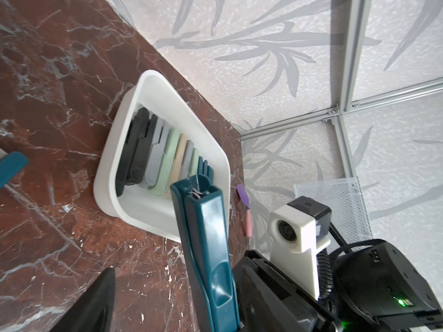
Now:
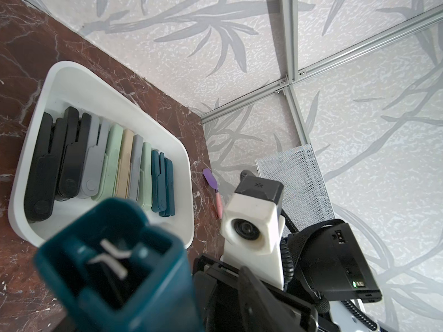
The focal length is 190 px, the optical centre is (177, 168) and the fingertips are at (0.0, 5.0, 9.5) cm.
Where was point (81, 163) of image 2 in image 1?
[146, 156]
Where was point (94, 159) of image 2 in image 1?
[155, 155]
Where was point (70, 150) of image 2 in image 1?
[140, 143]
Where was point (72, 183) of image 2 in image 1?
[139, 171]
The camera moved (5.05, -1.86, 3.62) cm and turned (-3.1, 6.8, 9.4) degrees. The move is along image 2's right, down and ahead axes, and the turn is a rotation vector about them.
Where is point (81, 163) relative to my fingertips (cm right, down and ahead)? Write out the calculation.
Same point in image 1: (146, 156)
Lens distortion: small
Without the rotation = (146, 156) rotated by (3.1, -6.8, -9.4) degrees = (120, 152)
Parallax in x = 120 − 81 = 39 px
Pixels from centre = 120 − 177 = -57 px
Depth = (focal length × move right − pixels from centre × move ahead) ÷ parallax = (190 × 5.05 − (-57) × 3.62) ÷ 39 = (959.5 − (-206.34)) ÷ 39 = 1165.84 ÷ 39 = 29.9 cm
Right of the camera = (x − centre x) × depth ÷ focal length = (81 − 177) × 29.9 ÷ 190 = -15.1 cm
Down from the camera = (y − centre y) × depth ÷ focal length = (163 − 168) × 29.9 ÷ 190 = -0.8 cm
From the fingertips = (right, down, depth) − fingertips = (-15.1, -0.8, 29.9) − (0.0, 5.0, 9.5) = (-15.1, -5.8, 20.4) cm
Between the fingers? no
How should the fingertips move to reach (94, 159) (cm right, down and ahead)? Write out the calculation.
Same point in image 1: (155, 155)
Lens distortion: small
Without the rotation = (155, 155) rotated by (3.1, -6.8, -9.4) degrees = (129, 150)
Parallax in x = 129 − 94 = 35 px
Pixels from centre = 129 − 177 = -48 px
Depth = (focal length × move right − pixels from centre × move ahead) ÷ parallax = (190 × 5.05 − (-48) × 3.62) ÷ 35 = (959.5 − (-173.76)) ÷ 35 = 1133.26 ÷ 35 = 32.4 cm
Right of the camera ≈ -14.1 cm
Down from the camera ≈ -1.3 cm
From the fingertips = (right, down, depth) − fingertips = (-14.1, -1.3, 32.4) − (0.0, 5.0, 9.5) = (-14.1, -6.3, 22.9) cm
Between the fingers? no
